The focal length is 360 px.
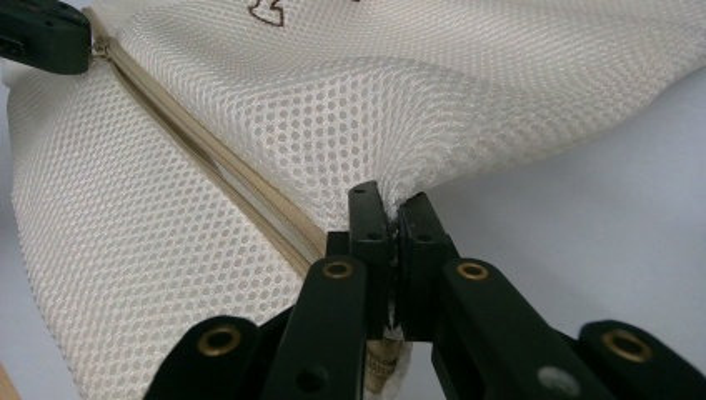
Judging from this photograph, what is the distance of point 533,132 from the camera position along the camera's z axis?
0.10m

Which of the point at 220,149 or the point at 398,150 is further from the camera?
the point at 220,149

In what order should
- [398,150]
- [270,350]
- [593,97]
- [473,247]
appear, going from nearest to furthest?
[270,350], [398,150], [593,97], [473,247]

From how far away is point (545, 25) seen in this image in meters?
0.19

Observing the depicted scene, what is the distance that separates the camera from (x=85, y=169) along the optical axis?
0.17m

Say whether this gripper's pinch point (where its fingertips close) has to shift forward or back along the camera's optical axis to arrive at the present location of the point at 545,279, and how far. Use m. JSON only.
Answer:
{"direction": "forward", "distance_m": 0.044}

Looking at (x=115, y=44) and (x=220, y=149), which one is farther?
(x=115, y=44)

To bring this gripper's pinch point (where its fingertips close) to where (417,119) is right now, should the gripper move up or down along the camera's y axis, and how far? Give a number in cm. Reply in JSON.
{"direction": "up", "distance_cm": 3.0}

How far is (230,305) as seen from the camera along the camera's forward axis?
0.11 meters

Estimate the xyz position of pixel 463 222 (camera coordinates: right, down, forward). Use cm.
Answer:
(5.3, 1.1, 17.3)

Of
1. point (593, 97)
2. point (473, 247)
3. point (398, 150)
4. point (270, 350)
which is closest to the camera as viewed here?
point (270, 350)

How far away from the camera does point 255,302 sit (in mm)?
106

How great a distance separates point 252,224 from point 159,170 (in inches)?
2.42

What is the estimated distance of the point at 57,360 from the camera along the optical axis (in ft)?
0.66

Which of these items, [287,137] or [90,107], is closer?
[287,137]

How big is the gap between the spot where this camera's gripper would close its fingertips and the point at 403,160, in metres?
0.02

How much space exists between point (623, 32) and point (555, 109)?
10.5cm

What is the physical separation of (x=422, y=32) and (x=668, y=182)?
146mm

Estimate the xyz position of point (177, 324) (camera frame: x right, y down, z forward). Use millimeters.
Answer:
(-54, 38, 111)

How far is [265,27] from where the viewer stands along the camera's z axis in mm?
206

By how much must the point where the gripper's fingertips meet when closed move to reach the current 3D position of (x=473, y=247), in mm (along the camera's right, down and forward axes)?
(48, 16, 56)

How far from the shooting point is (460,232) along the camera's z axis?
172mm

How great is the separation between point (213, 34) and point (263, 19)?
0.098 feet

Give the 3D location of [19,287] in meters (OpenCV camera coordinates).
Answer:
(-0.208, 0.055, 0.225)

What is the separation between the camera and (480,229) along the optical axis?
0.17 m

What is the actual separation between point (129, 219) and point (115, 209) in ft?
0.04

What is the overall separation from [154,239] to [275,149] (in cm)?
6.1
